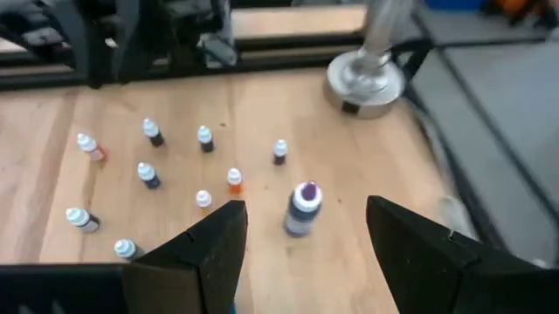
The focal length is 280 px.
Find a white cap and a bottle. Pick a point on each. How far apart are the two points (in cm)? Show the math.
White cap: pixel (203, 195), depth ≈ 32.8 cm
Bottle: pixel (306, 199), depth ≈ 28.2 cm
Gap across the image ≈ 11.5 cm
Depth gap = 32.8 - 28.2 = 4.6 cm
Straight-line distance = √(gap across the image² + depth gap²) = √(11.5² + 4.6²) = 12.4 cm
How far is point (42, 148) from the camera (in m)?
0.394
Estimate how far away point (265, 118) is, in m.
0.450
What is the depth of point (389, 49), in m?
0.426
